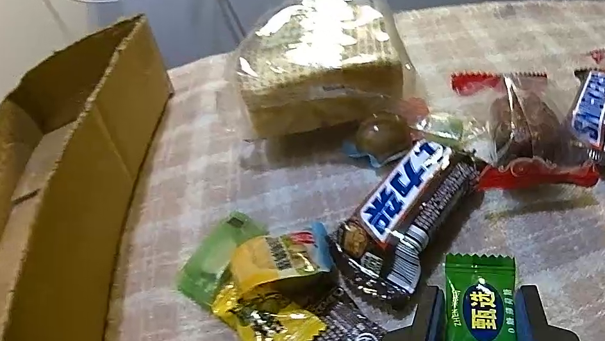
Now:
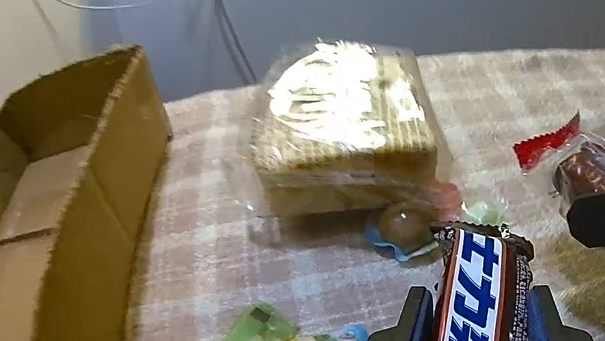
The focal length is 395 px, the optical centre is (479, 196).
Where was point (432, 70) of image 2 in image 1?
[409, 22]
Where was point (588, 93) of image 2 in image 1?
[560, 34]
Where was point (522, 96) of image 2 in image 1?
[493, 37]
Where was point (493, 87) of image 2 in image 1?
[466, 30]
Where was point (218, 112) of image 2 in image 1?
[215, 70]
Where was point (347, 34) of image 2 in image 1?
hidden
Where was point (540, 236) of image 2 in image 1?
hidden
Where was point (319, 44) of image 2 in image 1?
out of view
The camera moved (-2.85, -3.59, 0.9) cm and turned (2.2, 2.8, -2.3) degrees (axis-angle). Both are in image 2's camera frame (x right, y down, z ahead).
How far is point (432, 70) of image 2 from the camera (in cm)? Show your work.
Match in image 1: (409, 22)
Lens distortion: too large to triangulate
Estimated depth: about 27.6 cm
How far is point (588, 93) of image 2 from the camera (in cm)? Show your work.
Match in image 1: (560, 34)
Lens distortion: too large to triangulate
Estimated depth: about 28.9 cm
